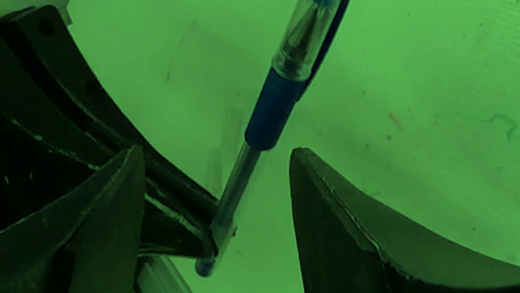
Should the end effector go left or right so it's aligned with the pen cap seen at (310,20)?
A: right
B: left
A
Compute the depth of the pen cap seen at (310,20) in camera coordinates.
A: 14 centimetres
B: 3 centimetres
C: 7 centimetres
A
